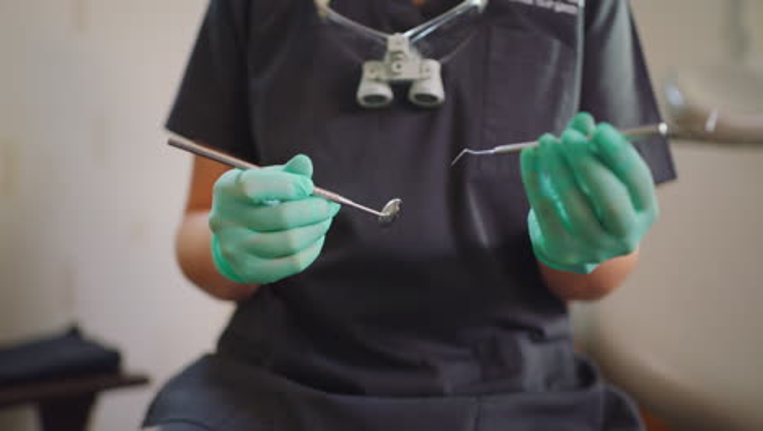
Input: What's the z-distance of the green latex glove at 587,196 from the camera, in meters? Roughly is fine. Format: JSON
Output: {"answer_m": 0.59}
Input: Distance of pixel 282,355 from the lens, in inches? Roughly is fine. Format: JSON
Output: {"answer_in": 31}
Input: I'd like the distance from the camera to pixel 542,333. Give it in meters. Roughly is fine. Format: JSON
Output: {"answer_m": 0.80}
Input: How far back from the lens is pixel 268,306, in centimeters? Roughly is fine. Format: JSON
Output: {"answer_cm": 82}
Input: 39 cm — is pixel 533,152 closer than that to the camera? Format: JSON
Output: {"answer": false}
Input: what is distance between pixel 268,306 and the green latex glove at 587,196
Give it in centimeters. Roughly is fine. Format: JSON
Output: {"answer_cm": 36}
